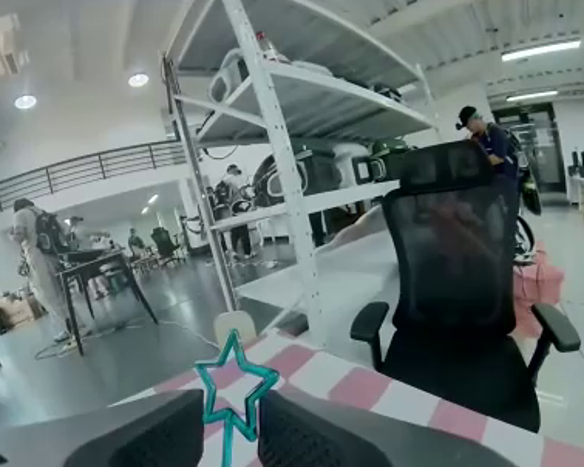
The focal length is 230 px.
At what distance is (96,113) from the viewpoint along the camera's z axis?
4722 millimetres

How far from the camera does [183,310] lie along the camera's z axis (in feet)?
6.972

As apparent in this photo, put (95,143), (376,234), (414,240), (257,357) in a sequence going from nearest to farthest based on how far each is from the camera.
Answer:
1. (257,357)
2. (414,240)
3. (376,234)
4. (95,143)

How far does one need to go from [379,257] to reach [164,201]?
641.9cm

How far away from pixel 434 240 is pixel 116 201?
6918 millimetres

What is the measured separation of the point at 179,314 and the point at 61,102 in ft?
22.421

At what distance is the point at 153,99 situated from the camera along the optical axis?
18.978ft

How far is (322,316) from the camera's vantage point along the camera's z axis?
70.8 centimetres

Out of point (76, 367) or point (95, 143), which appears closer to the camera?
point (76, 367)

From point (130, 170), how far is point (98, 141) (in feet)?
4.062

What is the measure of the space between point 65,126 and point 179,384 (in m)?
7.512

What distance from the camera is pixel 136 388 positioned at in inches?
37.17

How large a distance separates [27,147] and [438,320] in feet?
26.459

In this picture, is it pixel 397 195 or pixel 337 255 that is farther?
pixel 337 255

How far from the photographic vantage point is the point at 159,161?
610.9 centimetres

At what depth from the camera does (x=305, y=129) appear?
1405 millimetres

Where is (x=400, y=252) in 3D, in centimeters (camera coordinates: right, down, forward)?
(44.0, 6.7, 94.2)

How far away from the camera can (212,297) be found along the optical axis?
237.9 centimetres

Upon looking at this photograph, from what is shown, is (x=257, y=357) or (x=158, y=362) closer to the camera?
(x=257, y=357)

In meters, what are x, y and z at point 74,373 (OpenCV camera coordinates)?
(-1.600, 1.026, 1.052)

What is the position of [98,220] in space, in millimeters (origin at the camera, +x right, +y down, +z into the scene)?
(-5097, -565, 4916)

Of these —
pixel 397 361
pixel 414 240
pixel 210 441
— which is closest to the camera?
pixel 210 441

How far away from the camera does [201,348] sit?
1342mm
